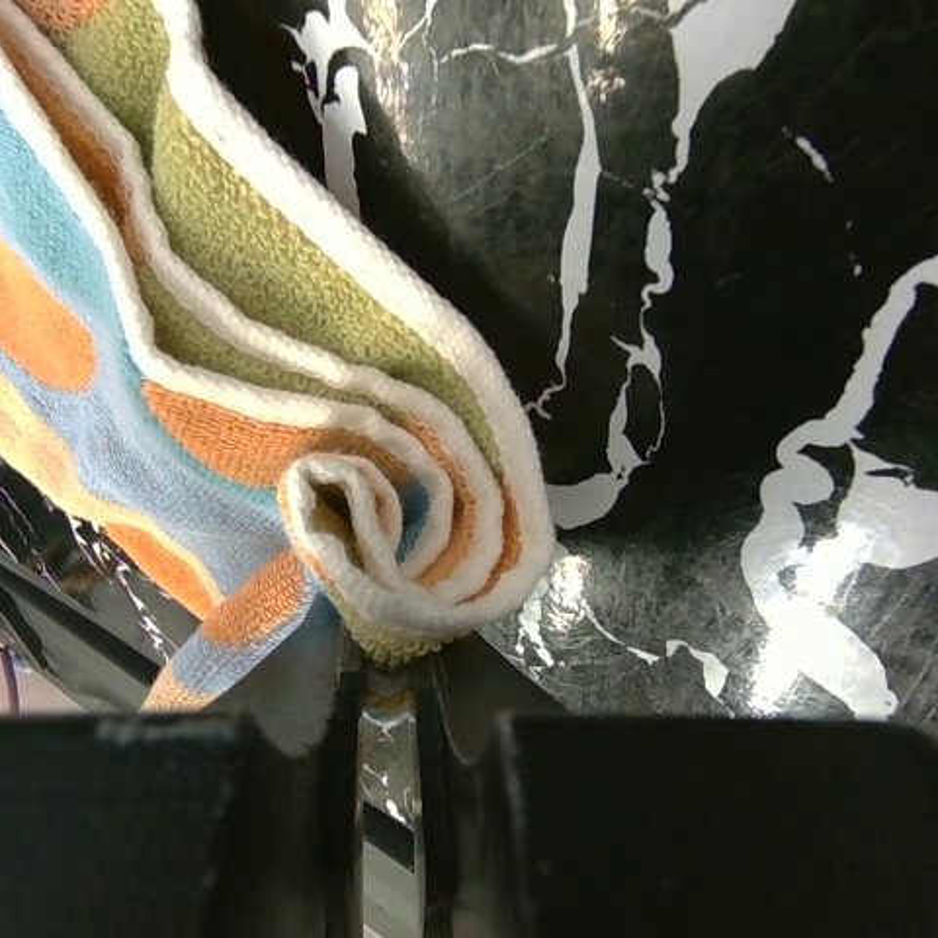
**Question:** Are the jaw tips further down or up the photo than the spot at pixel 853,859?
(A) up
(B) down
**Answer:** A

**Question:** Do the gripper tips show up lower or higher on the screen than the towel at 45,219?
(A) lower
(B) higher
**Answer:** A

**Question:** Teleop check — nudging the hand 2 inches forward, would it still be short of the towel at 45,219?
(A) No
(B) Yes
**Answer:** A

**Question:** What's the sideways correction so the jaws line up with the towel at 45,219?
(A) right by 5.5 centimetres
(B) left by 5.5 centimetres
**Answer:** B

